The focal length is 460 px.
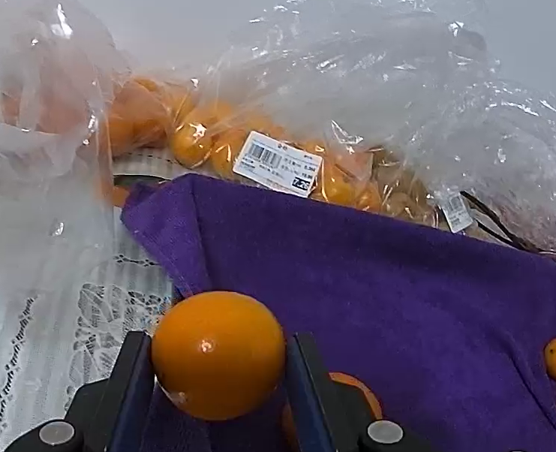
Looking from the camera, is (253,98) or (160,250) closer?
(160,250)

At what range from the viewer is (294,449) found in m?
0.170

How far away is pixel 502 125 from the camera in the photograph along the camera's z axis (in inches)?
17.08

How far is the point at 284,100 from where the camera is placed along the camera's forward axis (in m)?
0.360

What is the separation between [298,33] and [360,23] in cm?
6.0

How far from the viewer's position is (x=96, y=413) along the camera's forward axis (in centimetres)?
7.8

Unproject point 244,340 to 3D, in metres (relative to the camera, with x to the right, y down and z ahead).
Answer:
(-0.008, 0.027, 0.106)

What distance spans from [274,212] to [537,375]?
0.210 metres

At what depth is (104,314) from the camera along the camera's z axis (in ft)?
0.657

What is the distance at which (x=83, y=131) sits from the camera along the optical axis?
0.173 meters

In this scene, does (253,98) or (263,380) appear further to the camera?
(253,98)

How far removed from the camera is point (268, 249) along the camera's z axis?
0.264 metres

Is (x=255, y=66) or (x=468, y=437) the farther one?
(x=255, y=66)

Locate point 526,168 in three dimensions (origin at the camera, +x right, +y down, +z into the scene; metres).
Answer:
(0.277, -0.062, 0.456)

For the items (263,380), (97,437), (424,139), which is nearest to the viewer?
(97,437)

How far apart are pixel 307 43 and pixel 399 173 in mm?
134

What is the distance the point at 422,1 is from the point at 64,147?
1.168 ft

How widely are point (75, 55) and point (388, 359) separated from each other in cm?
21.4

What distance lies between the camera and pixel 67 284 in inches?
8.07

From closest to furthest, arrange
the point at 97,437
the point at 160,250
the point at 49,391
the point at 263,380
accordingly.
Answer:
the point at 97,437
the point at 263,380
the point at 49,391
the point at 160,250

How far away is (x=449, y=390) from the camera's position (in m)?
0.234

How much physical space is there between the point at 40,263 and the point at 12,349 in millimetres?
55

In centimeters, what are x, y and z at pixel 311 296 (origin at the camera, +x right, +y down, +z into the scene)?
(1.9, 4.0, 25.8)
